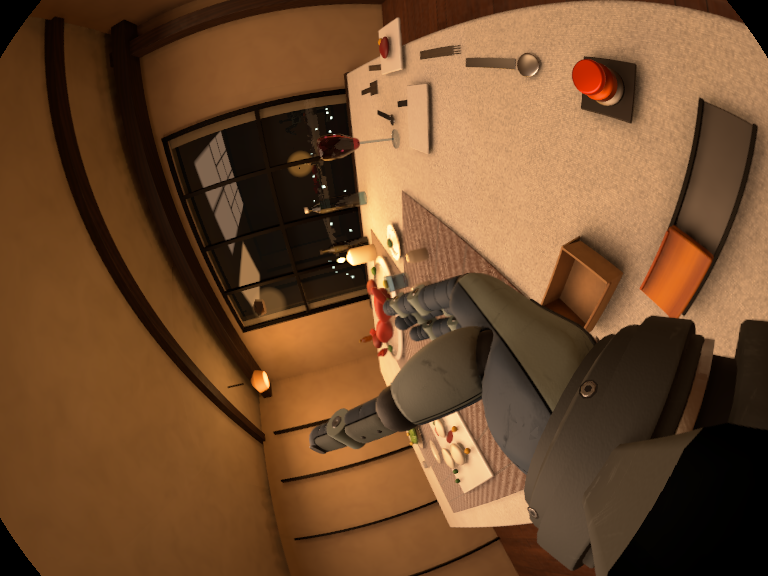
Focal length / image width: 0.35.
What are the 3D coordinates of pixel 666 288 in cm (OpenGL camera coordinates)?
(32.1, -0.1, -18.5)

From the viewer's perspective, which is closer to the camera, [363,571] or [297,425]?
[363,571]

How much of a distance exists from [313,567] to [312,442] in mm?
4522

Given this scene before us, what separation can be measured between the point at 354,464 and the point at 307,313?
248.7 cm

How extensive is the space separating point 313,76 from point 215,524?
15.919 feet

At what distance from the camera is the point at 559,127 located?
12.31 inches

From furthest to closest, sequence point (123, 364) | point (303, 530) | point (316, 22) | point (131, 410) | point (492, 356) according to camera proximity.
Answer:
point (303, 530)
point (316, 22)
point (123, 364)
point (131, 410)
point (492, 356)

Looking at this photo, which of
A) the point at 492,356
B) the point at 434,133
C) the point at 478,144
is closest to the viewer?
the point at 492,356

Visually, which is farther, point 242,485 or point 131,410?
point 242,485

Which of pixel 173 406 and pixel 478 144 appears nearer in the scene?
pixel 478 144

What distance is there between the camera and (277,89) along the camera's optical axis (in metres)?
2.16

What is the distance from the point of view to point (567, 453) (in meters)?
0.03

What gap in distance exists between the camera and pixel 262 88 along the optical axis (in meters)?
2.09

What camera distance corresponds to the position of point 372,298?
7.927 feet

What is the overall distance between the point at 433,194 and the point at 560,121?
1.705ft

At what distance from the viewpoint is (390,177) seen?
113.7 cm

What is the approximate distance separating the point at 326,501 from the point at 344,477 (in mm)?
498

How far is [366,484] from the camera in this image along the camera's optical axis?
332.7 centimetres

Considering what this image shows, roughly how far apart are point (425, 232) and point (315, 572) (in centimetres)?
450.7

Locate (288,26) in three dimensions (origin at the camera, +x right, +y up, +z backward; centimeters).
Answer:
(-99.1, 271.3, -172.7)

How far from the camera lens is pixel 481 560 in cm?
219.1

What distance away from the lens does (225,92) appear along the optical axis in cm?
195.9

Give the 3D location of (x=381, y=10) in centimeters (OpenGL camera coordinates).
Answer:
(-2.8, 308.3, -185.7)
